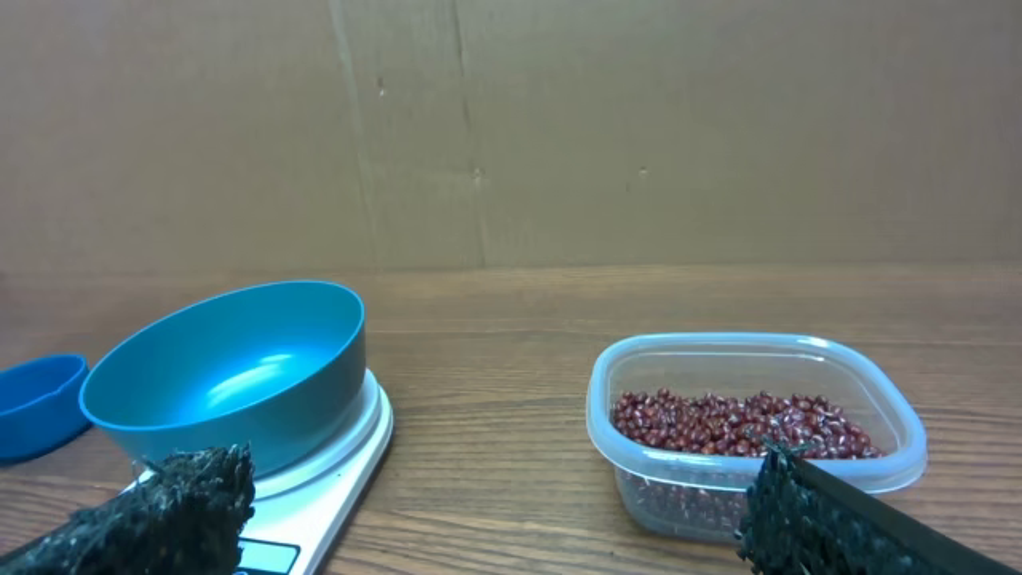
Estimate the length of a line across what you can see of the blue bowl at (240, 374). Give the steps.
Actual size ≈ 16.1 cm
Opposite edges: (88, 378), (363, 378)
Apparent size = 363 - 88 = 275 px
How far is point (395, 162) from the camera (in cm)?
62.8
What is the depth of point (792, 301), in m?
0.507
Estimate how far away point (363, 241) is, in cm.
68.2
